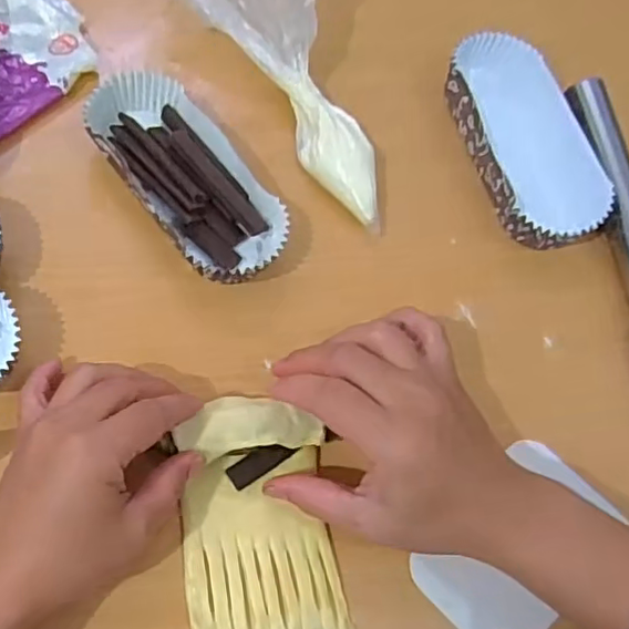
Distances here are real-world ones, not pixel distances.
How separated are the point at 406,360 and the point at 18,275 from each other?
0.727ft

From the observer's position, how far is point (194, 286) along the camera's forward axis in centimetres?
39.1

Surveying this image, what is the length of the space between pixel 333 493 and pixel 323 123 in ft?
0.757

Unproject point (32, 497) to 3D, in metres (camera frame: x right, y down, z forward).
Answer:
(-0.120, 0.078, 0.250)

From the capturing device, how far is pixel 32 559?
0.244 meters

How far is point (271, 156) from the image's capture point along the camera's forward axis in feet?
1.433

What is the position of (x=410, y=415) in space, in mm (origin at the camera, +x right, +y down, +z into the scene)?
(38, 47, 292)

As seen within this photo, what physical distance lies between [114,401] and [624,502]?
286 mm

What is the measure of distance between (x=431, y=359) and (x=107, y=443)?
162 mm

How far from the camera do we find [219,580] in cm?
31.1

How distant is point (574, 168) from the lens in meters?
0.459

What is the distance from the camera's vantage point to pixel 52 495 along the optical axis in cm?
25.0

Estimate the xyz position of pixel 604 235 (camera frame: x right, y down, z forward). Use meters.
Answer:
(0.170, -0.043, 0.456)

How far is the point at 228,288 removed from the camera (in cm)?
39.4

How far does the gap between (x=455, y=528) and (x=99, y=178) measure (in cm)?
28.7

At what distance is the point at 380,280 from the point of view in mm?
415

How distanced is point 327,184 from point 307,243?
0.127 feet

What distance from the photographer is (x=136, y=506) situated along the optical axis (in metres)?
0.273
